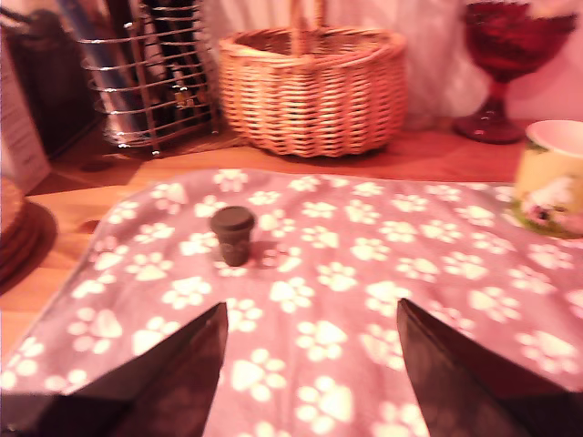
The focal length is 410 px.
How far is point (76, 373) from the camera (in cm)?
24.6
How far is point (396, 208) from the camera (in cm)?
39.9
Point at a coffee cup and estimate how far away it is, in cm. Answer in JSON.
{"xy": [551, 177], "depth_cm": 33.7}
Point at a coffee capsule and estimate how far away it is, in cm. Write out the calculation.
Pixel: (232, 233)
Endpoints: (226, 206), (247, 260)
Apparent span = √((247 - 226)² + (260 - 206)²) = 58 px
True span ≈ 4.6 cm
Depth = focal length × true span / apparent span = 410 × 4.6 / 58 = 32.5 cm
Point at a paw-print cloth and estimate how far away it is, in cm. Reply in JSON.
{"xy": [364, 274], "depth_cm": 32.1}
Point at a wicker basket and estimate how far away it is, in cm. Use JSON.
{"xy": [314, 86], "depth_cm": 41.7}
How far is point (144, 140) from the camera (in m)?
0.481
